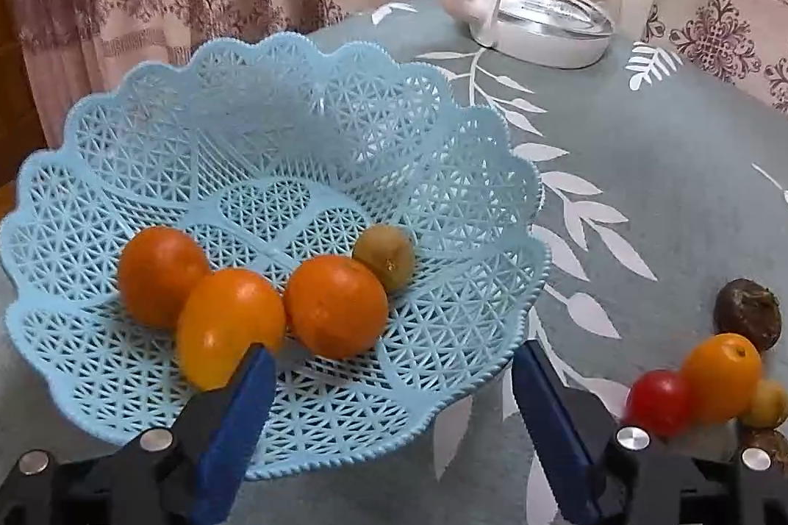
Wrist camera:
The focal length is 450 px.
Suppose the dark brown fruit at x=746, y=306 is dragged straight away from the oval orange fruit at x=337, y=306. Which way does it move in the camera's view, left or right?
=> Right.
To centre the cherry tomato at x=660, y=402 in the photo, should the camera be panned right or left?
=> Right.
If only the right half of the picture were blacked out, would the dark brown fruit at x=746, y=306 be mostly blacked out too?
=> Yes.
